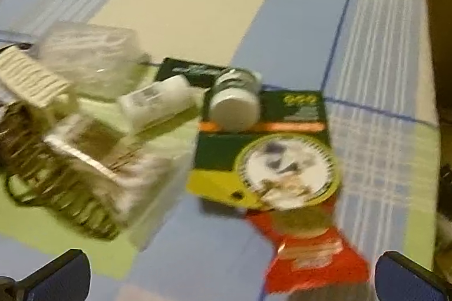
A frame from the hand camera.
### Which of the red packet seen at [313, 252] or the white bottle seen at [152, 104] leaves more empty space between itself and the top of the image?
the red packet

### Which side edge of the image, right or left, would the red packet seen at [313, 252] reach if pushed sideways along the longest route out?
left

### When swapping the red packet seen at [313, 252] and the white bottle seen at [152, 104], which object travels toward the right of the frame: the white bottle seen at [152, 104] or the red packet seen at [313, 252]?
the white bottle

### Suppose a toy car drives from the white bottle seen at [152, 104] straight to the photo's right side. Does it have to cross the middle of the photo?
yes

